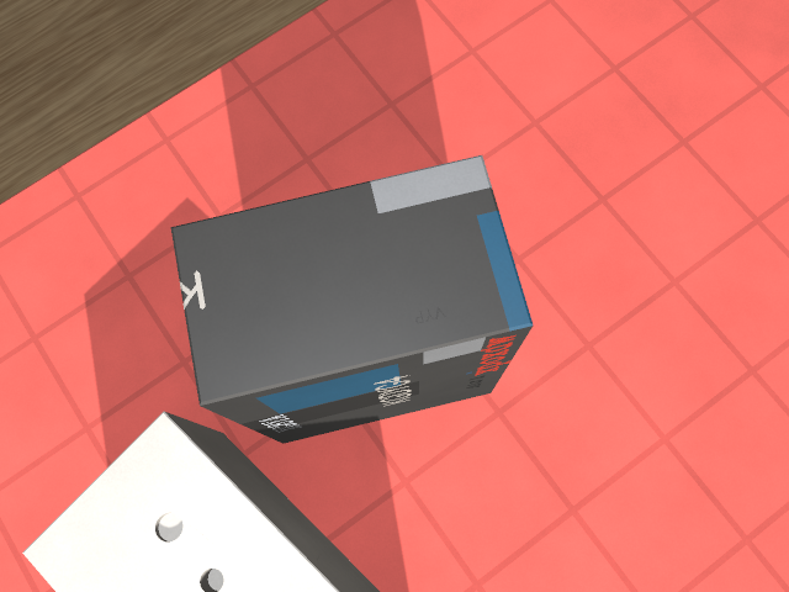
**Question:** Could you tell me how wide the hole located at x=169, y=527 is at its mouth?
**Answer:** 0.9cm

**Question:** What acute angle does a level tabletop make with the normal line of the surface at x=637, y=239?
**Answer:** 90 deg

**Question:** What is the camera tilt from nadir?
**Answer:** 16 deg

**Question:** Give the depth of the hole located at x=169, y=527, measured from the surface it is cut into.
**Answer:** 0.3cm

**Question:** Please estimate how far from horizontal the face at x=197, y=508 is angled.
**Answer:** 0 deg

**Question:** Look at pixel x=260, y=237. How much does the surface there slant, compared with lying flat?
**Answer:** 0 deg

